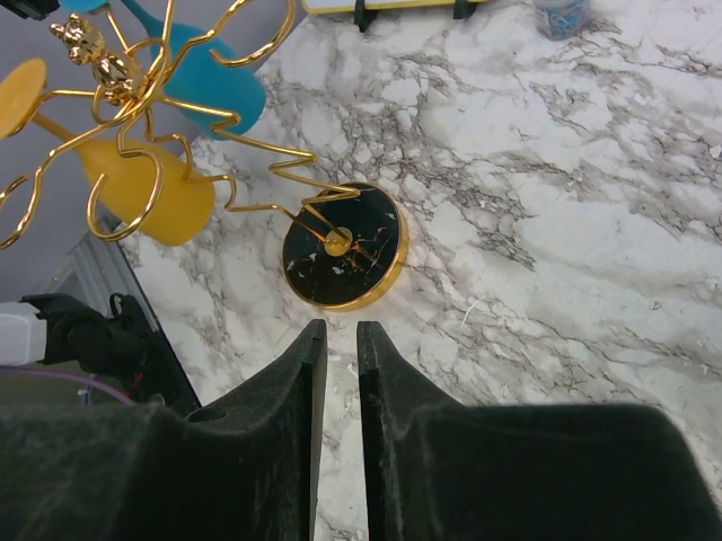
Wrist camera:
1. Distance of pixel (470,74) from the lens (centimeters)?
52.6 cm.
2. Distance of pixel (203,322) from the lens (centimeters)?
57.8 cm.
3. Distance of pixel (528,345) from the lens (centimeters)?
40.1 cm.
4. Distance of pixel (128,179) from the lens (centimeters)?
37.1 cm.
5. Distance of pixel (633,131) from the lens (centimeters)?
42.3 cm.
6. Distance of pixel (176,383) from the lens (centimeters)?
55.8 cm.
